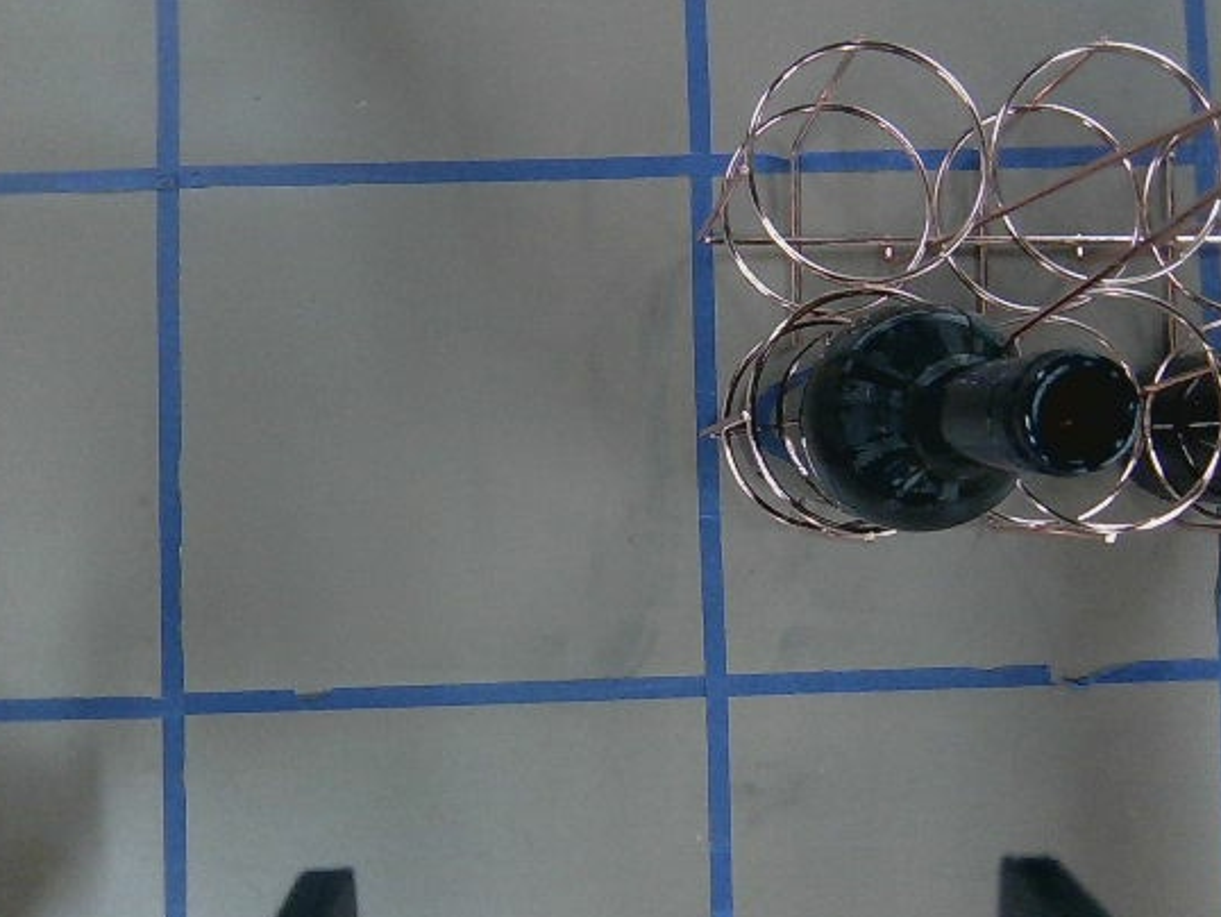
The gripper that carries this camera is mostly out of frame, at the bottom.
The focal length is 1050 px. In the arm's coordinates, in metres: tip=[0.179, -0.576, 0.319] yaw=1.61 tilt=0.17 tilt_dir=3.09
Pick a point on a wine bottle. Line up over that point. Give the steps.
Wine bottle: pixel (918, 416)
Spot straight below the gripper: (612, 682)
Error right in the image: about 0.080 m
Error up in the image: about 0.090 m
Image right, in the arm's axes = (cos(yaw), sin(yaw)) = (cos(1.61), sin(1.61)) = (-0.039, 0.999)
Image up, in the arm's axes = (-sin(yaw), cos(yaw)) = (-0.999, -0.039)
Move = error right * image right + error up * image up = 0.080 * (-0.039, 0.999) + 0.090 * (-0.999, -0.039) = (-0.093, 0.076) m
Goal = tip + move = (0.179, -0.576) + (-0.093, 0.076) = (0.086, -0.500) m
Distance to move = sqrt((-0.093)^2 + 0.076^2) = 0.120 m
Lined up already (within 0.02 m)? 0.120 >= 0.02, so no
